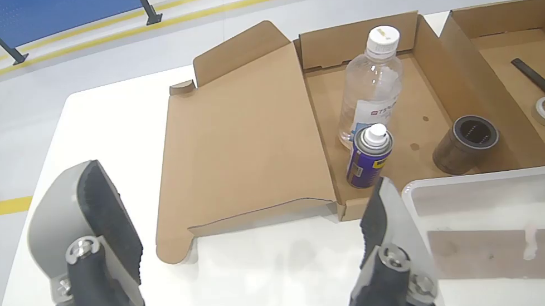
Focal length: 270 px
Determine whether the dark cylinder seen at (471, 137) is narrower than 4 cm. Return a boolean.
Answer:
false
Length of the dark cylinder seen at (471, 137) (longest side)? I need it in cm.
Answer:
8.1
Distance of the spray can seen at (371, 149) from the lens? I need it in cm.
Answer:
30.1
